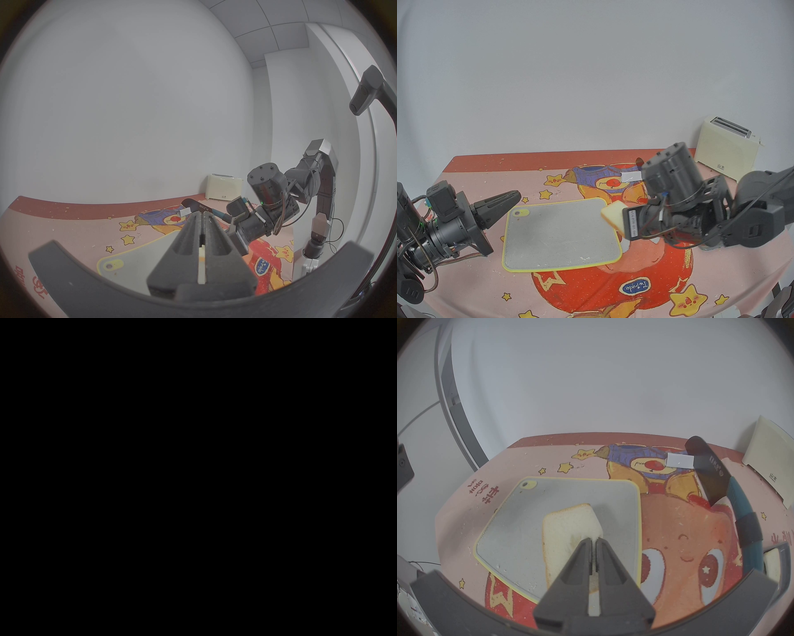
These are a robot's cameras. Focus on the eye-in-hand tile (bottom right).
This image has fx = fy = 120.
Let me know the depth of the board near x=516, y=524. (Unit: cm) Leave out the unit. 16
Let me know the depth of the point at x=623, y=533. (Unit: cm) Leave out the unit. 13
Let me know the depth of the point at x=619, y=474. (Unit: cm) Leave out the unit. 22
Let me know the depth of the point at x=592, y=486. (Unit: cm) Leave out the unit. 20
